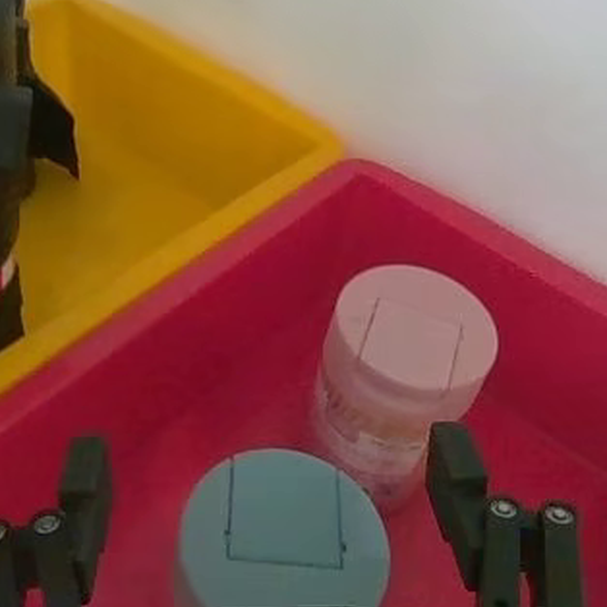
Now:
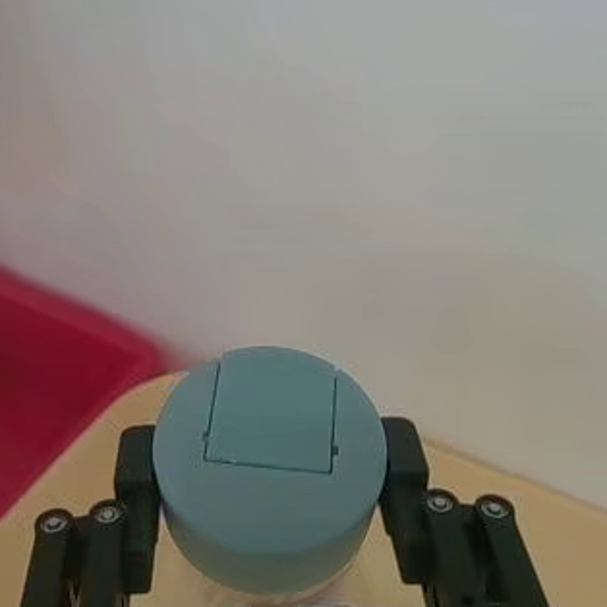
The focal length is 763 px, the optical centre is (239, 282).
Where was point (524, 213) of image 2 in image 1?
out of view
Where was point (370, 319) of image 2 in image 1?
out of view
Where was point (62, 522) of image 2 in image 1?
on the gripper
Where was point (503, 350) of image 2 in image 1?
out of view
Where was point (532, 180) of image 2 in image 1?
out of view
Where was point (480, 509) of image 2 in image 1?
on the gripper
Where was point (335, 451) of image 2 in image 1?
moved
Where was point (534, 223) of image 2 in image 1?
out of view
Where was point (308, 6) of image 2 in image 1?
out of view
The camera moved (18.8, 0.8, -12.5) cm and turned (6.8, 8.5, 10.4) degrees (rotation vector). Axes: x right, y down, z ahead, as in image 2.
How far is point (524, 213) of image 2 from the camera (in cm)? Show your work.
Same point in image 1: out of view, so can't triangulate
Depth ≈ 26.2 cm
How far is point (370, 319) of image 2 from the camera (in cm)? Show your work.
Same point in image 1: out of view, so can't triangulate
Depth ≈ 32.5 cm
